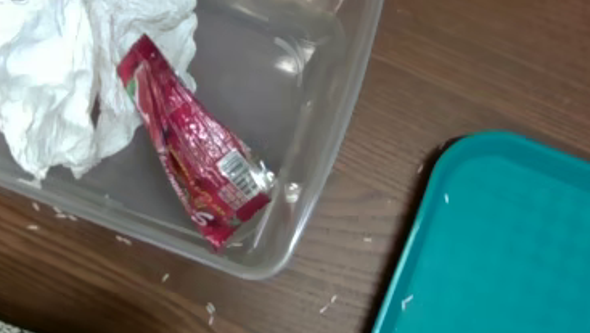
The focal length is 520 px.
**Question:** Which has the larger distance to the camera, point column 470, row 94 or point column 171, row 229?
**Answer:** point column 470, row 94

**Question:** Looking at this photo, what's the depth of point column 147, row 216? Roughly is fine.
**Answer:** 345 millimeters

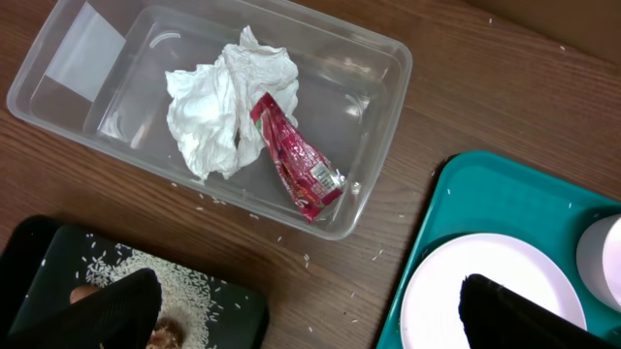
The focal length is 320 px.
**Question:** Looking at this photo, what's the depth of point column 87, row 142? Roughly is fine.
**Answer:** 325 millimeters

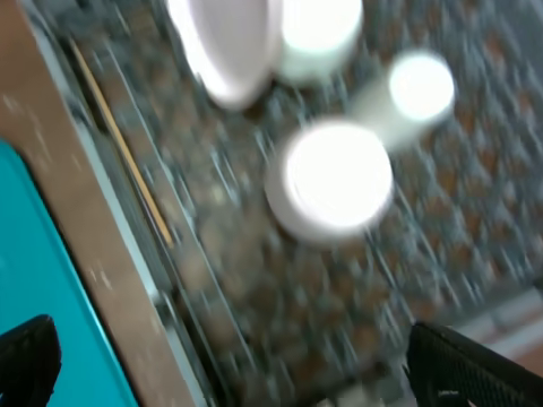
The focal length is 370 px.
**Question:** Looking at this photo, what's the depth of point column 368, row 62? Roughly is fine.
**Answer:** 430 millimeters

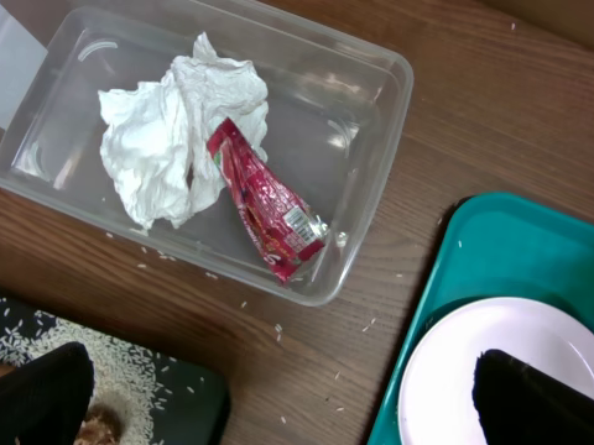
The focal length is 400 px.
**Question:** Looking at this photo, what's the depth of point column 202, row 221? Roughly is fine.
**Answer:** 359 millimeters

